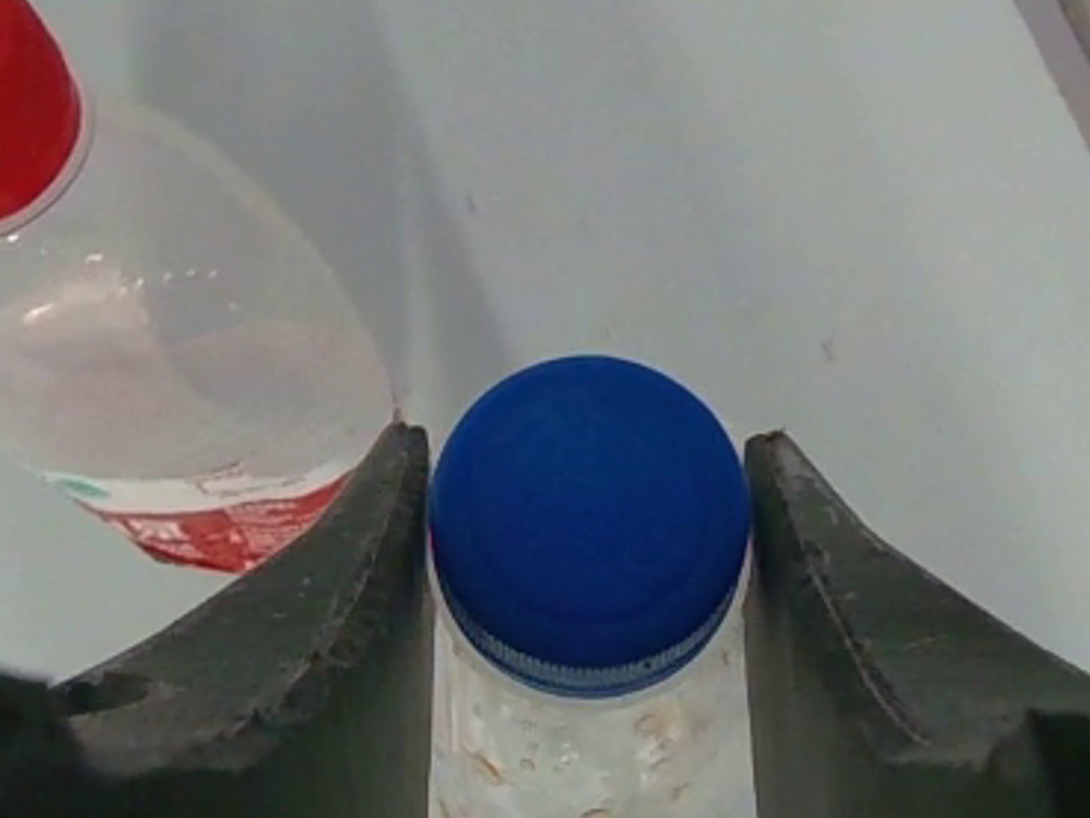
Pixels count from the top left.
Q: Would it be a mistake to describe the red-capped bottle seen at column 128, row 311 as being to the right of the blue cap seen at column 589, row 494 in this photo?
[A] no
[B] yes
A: [B] yes
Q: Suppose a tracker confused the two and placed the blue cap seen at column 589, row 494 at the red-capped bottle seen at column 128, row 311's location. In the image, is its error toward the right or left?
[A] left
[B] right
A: [A] left
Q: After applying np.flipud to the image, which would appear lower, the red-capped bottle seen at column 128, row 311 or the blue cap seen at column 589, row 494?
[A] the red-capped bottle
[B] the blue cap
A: [A] the red-capped bottle
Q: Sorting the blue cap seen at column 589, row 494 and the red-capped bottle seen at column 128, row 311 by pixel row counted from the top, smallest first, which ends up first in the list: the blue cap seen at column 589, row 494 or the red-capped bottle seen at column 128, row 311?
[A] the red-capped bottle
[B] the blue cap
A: [A] the red-capped bottle
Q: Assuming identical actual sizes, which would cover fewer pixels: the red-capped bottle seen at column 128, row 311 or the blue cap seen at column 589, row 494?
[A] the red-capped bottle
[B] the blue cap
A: [A] the red-capped bottle
